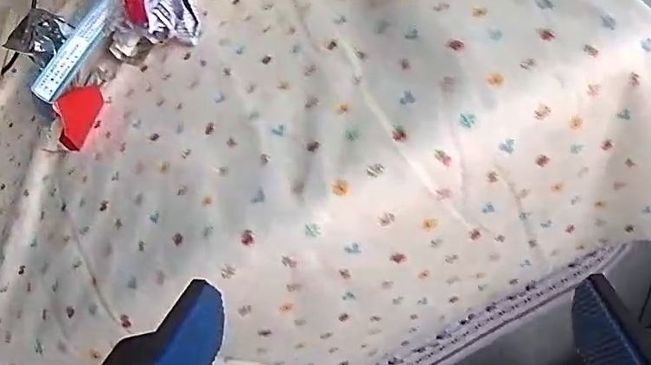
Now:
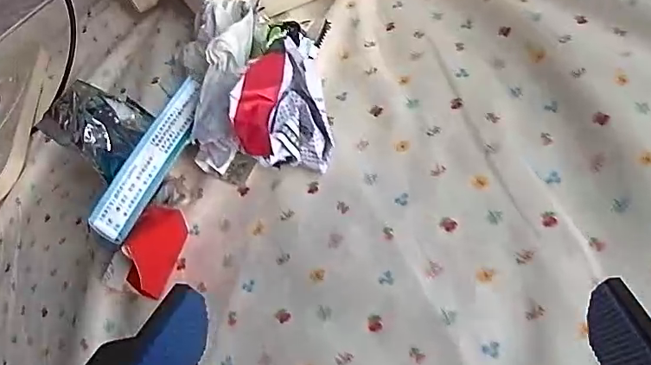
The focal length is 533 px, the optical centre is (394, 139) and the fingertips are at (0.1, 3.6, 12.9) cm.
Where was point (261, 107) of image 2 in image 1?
out of view
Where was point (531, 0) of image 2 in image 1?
out of view
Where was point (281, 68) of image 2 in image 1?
out of view
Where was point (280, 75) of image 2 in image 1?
out of view
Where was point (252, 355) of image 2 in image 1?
[131, 167]
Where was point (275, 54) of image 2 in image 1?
out of view
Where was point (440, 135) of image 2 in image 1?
[273, 7]
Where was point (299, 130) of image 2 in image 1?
[173, 12]
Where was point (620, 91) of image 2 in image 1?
out of view
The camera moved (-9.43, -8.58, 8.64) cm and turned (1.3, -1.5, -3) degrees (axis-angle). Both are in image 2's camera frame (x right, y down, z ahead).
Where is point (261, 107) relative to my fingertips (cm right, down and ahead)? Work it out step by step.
Same point in image 1: out of view, so can't triangulate
Depth by eye ≈ 23.8 cm
Right of the camera ≈ -6.1 cm
Down from the camera ≈ -1.5 cm
From the fingertips = (right, down, depth) − fingertips = (-6.1, -1.5, 23.8) − (0.1, 3.6, 12.9) = (-6.2, -5.1, 10.9) cm
Between the fingers? no
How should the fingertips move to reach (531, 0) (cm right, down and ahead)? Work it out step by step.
Same point in image 1: out of view, so can't triangulate
Depth by eye ≈ 30.5 cm
Right of the camera ≈ 8.2 cm
Down from the camera ≈ -8.3 cm
From the fingertips = (right, down, depth) − fingertips = (8.2, -8.3, 30.5) − (0.1, 3.6, 12.9) = (8.1, -11.9, 17.6) cm
Between the fingers? no
